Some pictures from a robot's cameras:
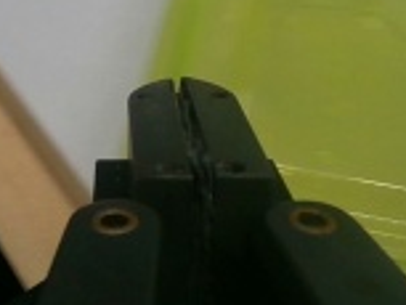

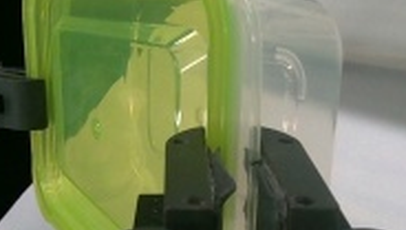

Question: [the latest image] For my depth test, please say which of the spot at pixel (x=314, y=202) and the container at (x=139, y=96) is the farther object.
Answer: The container at (x=139, y=96)

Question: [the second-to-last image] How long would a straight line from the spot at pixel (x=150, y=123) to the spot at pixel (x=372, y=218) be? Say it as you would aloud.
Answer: Twelve centimetres

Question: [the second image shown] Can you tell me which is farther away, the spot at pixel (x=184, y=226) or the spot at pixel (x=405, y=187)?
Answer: The spot at pixel (x=405, y=187)

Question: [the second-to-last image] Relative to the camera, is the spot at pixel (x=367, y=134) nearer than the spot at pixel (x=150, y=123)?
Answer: No

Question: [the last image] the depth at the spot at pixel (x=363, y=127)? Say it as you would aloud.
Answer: Thirty-one centimetres

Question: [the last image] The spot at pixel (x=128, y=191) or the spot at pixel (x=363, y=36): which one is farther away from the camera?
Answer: The spot at pixel (x=363, y=36)

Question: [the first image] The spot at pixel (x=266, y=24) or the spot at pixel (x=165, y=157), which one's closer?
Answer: The spot at pixel (x=165, y=157)

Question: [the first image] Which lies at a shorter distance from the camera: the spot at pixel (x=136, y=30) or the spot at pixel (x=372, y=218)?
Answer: The spot at pixel (x=372, y=218)

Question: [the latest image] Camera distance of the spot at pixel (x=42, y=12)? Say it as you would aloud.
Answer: Twenty-two centimetres

